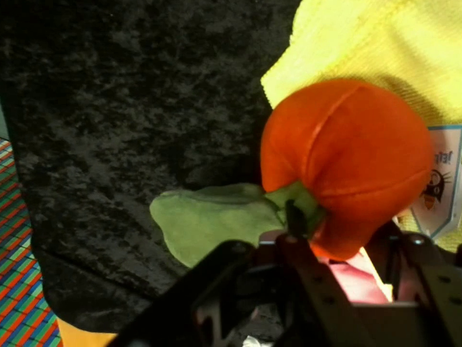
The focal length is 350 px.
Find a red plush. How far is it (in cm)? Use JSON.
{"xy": [346, 140], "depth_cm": 13.6}
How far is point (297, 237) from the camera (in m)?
0.13
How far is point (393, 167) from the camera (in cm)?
13.3
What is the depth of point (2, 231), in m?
1.02
